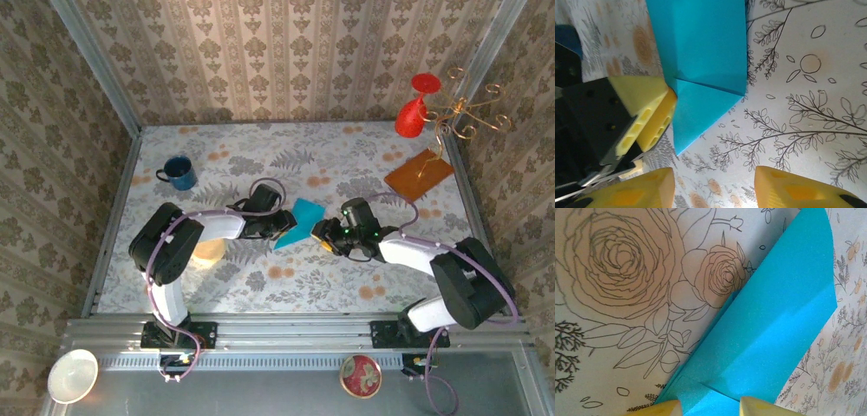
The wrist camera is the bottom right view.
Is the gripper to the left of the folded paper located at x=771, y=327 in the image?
Yes
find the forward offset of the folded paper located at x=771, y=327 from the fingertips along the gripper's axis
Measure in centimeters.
2.8 centimeters
